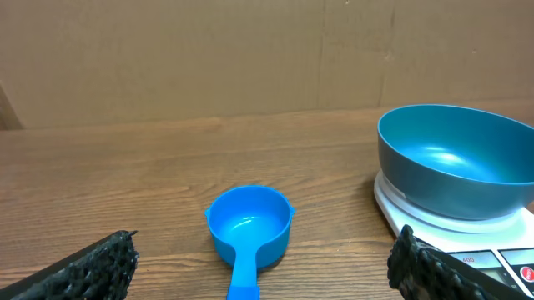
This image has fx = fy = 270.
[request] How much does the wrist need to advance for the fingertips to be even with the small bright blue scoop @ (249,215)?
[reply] Around 183 mm forward.
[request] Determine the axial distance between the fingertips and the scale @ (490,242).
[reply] Approximately 126 mm.
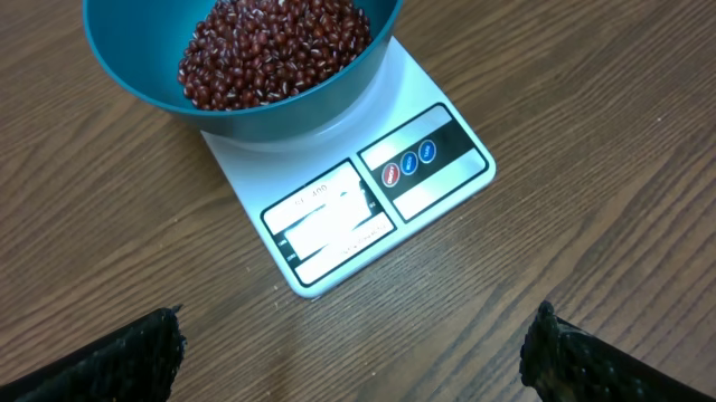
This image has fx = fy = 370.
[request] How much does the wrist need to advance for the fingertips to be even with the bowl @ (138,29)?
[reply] Around 163 mm forward.
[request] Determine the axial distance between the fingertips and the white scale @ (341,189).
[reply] Approximately 141 mm.
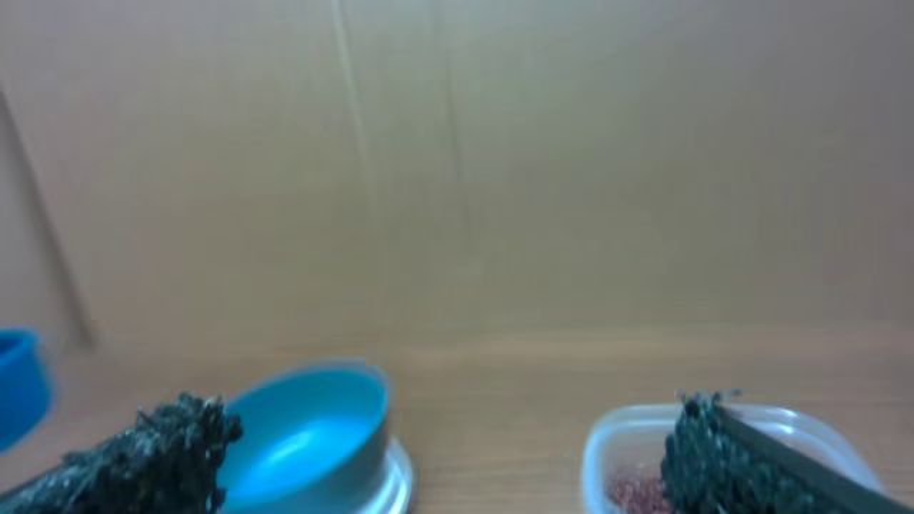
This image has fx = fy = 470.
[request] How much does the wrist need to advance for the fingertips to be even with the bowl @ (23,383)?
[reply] Around 118 mm forward.
